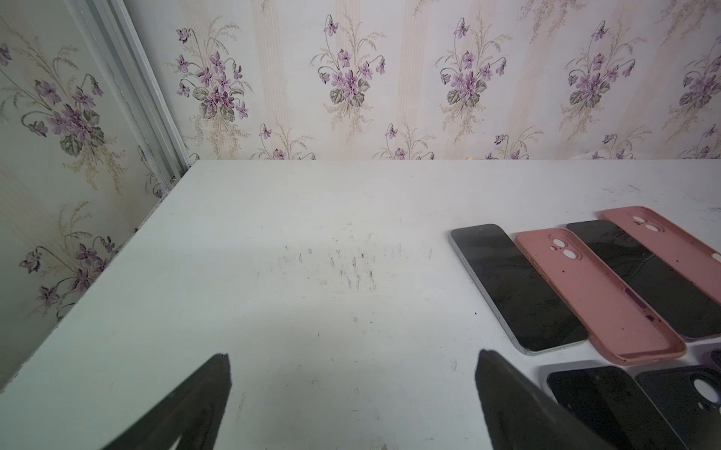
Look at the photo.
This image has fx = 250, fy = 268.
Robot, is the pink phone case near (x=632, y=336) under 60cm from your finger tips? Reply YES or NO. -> YES
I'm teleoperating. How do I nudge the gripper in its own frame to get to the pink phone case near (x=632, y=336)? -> Shift 25.4cm to the right, 10.5cm down and 10.0cm forward.
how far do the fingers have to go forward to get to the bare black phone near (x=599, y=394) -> 5.2cm or so.
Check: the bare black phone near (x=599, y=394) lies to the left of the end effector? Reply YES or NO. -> NO
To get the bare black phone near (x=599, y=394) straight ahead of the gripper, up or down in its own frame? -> Shift down.
